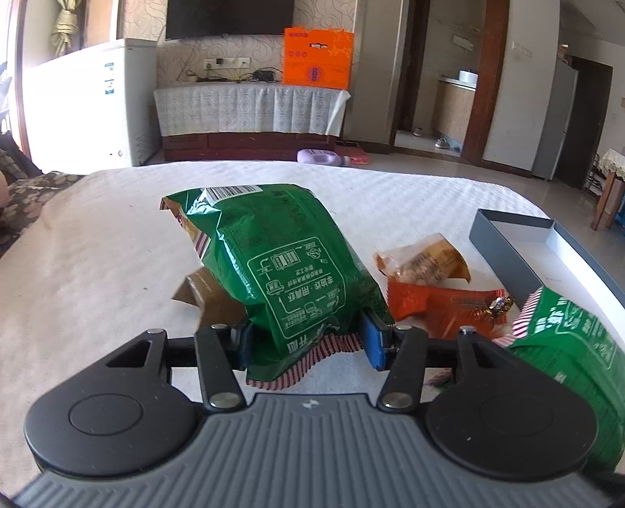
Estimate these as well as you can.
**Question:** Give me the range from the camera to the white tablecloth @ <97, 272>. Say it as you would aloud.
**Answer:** Nine inches.

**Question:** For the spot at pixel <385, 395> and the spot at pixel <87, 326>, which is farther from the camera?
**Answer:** The spot at pixel <87, 326>.

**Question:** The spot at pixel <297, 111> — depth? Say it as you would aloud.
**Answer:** Sixty-six inches.

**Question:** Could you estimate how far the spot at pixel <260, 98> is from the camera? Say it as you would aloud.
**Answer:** Sixty-two inches.

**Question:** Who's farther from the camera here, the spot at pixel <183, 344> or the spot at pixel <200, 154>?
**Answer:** The spot at pixel <200, 154>.

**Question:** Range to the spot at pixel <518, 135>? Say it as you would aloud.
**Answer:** Ninety inches.

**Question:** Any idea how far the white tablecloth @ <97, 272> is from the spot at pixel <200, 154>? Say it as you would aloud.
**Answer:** Sixty-nine inches.

